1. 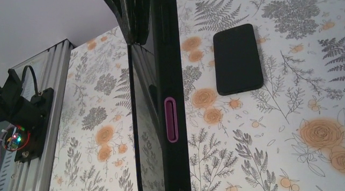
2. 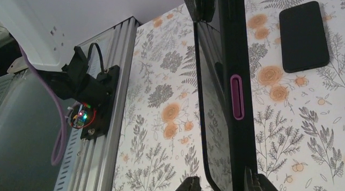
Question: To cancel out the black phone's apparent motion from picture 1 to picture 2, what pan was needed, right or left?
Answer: right

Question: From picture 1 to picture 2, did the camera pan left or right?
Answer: left

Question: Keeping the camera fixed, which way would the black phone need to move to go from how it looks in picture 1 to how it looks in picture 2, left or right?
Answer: right

